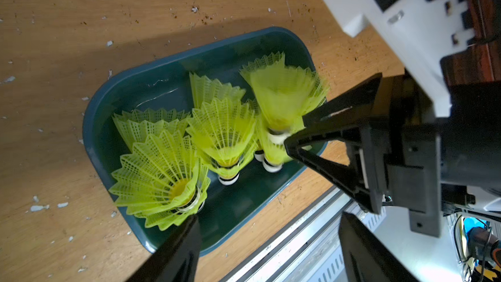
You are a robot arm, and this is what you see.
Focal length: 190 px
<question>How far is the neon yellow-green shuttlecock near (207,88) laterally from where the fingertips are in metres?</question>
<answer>0.060 meters to the left</answer>
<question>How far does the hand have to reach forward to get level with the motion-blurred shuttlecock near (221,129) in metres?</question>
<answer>0.103 meters</answer>
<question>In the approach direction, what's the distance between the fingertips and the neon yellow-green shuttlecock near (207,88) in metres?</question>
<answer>0.129 meters</answer>
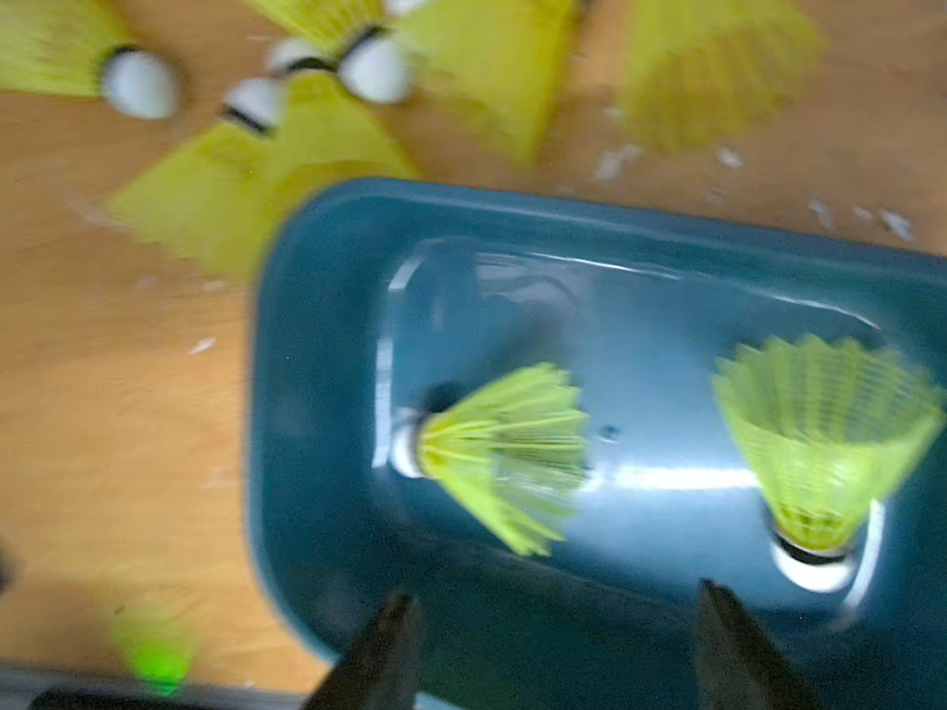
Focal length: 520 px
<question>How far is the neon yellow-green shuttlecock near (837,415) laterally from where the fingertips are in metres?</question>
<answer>0.091 meters to the right</answer>
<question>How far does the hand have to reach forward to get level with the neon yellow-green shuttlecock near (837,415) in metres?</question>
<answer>0.070 meters</answer>
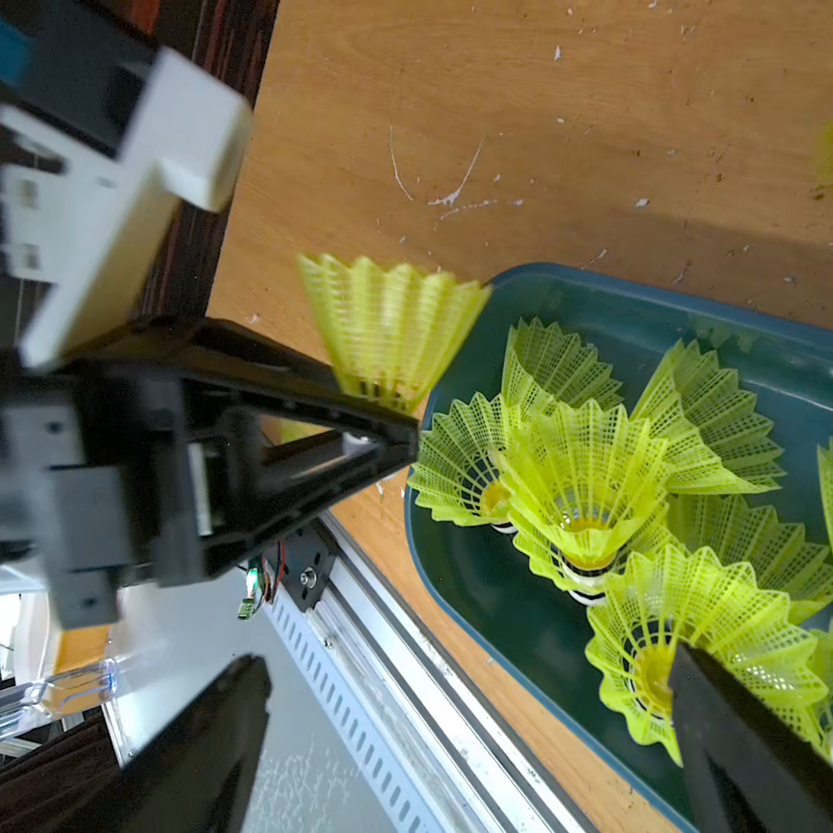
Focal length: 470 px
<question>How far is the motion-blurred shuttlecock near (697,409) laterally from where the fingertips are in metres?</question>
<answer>0.104 meters to the right</answer>
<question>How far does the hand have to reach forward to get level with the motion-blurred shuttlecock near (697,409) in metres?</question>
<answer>0.119 meters</answer>
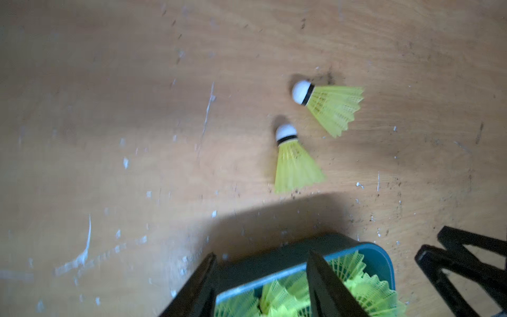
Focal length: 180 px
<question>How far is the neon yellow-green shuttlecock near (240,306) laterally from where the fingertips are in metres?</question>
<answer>0.020 meters to the left</answer>
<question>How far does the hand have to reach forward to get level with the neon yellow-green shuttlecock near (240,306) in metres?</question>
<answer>0.046 meters</answer>
